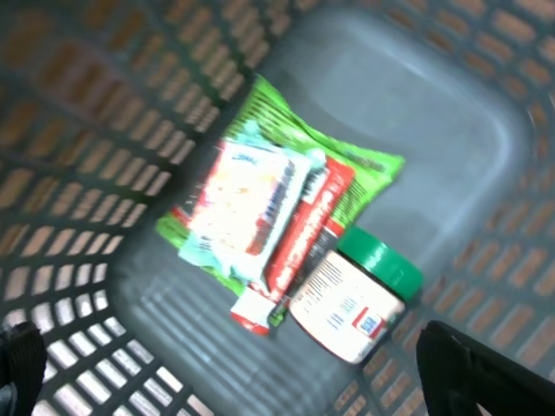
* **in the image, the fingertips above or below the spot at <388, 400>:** Above.
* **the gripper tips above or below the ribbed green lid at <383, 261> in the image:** Below.
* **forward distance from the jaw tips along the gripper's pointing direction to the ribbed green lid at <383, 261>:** 14.4 cm.
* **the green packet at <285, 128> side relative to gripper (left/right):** Right.
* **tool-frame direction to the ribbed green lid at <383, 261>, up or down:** Down.
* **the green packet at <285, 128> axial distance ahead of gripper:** 24.8 cm.
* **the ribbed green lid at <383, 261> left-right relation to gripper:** Right.
